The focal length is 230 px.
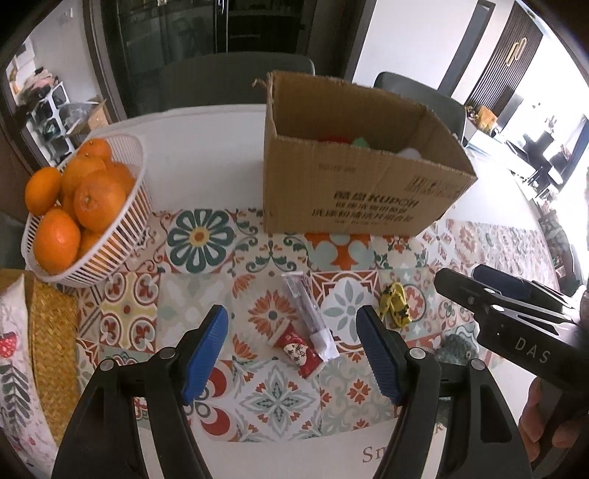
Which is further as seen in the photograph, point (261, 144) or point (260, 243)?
point (261, 144)

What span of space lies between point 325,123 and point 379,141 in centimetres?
9.3

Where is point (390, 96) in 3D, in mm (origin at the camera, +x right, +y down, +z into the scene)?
(134, -209, 234)

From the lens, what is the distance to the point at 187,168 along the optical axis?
32.2cm

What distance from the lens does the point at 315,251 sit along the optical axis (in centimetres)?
28.6

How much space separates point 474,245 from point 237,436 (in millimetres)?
489

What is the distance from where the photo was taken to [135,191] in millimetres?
206

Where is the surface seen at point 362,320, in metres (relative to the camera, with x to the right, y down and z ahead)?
(0.036, 0.035, 0.108)

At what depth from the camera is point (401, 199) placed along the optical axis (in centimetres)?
22.0

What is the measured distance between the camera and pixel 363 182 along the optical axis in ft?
0.641

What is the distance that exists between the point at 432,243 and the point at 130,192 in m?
0.436

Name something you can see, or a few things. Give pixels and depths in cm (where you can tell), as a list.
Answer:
- small red packet (299, 354): 21.2 cm
- woven mat (51, 350)
- open cardboard box (360, 192): 21.0 cm
- yellow toy (395, 308): 25.0 cm
- teal fuzzy cloth (454, 350): 22.2 cm
- clear wrapped tube (309, 313)

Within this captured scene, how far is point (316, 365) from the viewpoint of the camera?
21.3cm

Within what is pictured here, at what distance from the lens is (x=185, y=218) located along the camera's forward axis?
283 millimetres

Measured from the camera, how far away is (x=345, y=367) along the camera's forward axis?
0.745 feet

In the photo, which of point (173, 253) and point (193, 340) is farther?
point (173, 253)

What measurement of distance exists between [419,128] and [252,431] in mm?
458

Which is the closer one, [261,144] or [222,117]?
[261,144]
